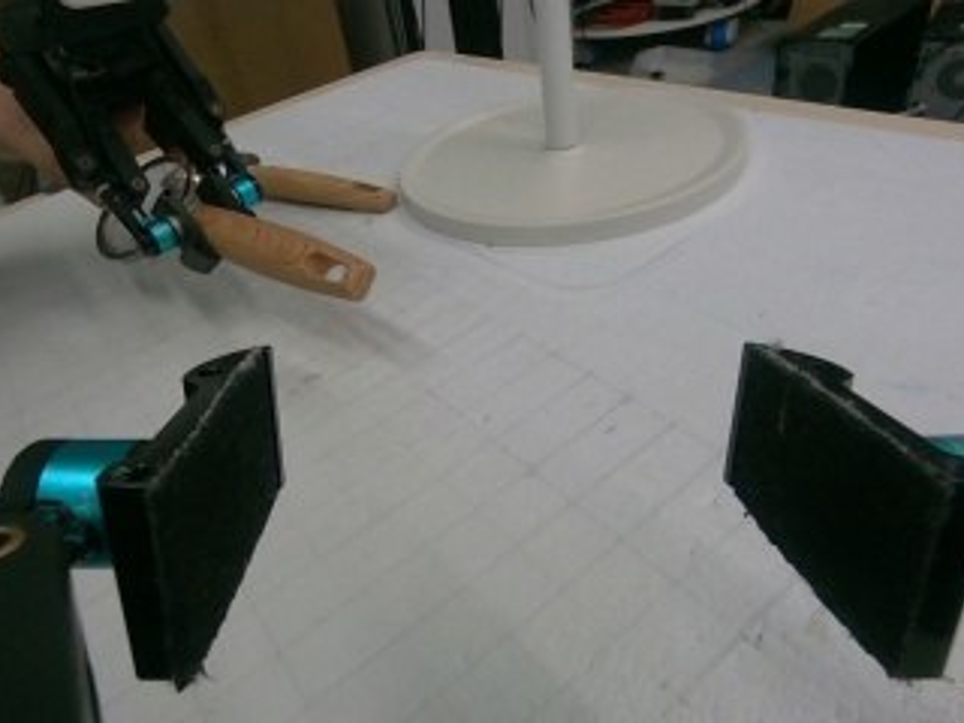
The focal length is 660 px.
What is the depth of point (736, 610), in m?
0.167
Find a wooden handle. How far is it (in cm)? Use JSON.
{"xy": [266, 248], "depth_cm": 27.6}
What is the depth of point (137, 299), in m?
0.370
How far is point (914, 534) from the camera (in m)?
0.066
